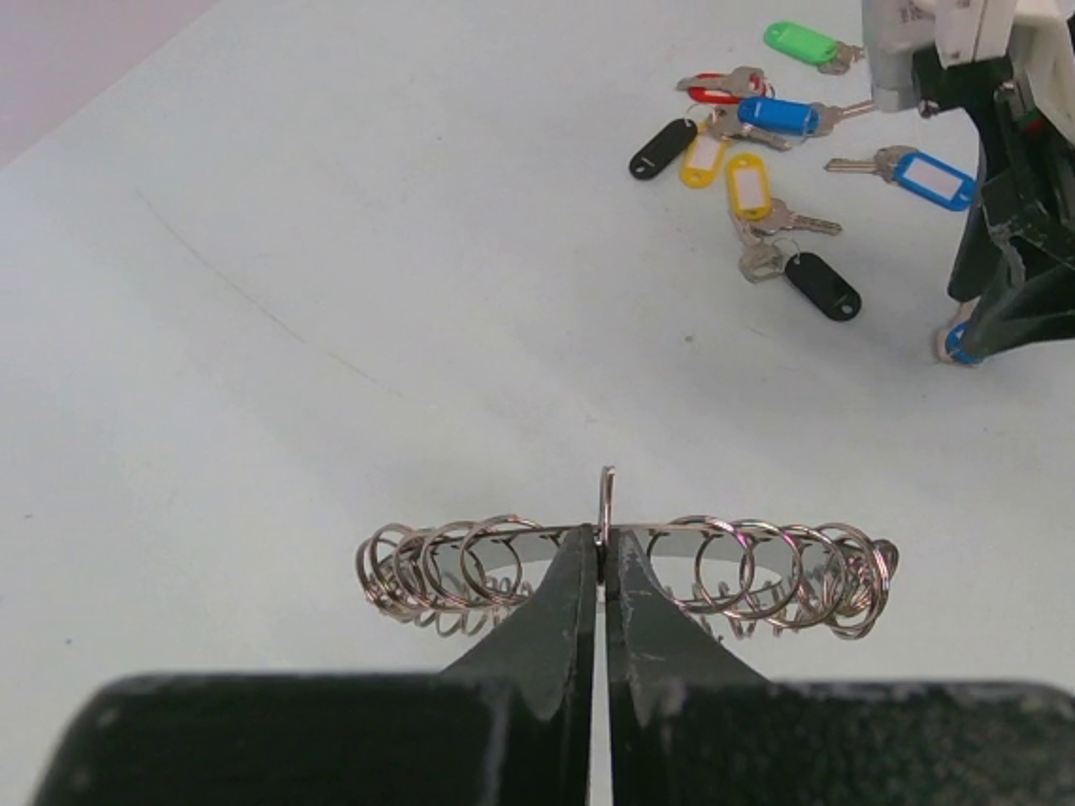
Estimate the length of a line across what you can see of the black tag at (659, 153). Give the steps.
Physical size ≈ 5.0 cm
Opposite edges: (636, 177), (692, 121)
Size in the image = √((692 − 636)² + (177 − 121)²) = 79 px
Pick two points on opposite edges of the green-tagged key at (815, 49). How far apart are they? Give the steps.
Physical size ≈ 5.8 cm
Opposite edges: (767, 32), (851, 63)
Size in the image = √((851 − 767)² + (63 − 32)²) = 90 px
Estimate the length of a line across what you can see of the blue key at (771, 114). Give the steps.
Physical size ≈ 4.8 cm
Opposite edges: (737, 110), (817, 121)
Size in the image = √((817 − 737)² + (121 − 110)²) = 81 px
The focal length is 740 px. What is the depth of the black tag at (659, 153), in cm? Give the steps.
Distance = focal length × physical size ÷ size in the image = 740 × 5.0 ÷ 79 = 46.8 cm
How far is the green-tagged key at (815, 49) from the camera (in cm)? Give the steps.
Distance = focal length × physical size ÷ size in the image = 740 × 5.8 ÷ 90 = 47.7 cm
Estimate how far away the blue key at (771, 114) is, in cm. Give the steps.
Distance = focal length × physical size ÷ size in the image = 740 × 4.8 ÷ 81 = 43.9 cm
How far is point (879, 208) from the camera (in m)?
0.416
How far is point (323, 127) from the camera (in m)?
0.485
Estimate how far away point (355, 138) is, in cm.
47.8
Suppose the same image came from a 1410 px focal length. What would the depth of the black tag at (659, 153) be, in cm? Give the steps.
Distance = focal length × physical size ÷ size in the image = 1410 × 5.0 ÷ 79 = 89.2 cm
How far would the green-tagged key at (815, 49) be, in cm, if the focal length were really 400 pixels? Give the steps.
Distance = focal length × physical size ÷ size in the image = 400 × 5.8 ÷ 90 = 25.8 cm
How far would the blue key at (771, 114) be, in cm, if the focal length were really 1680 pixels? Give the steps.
Distance = focal length × physical size ÷ size in the image = 1680 × 4.8 ÷ 81 = 99.6 cm
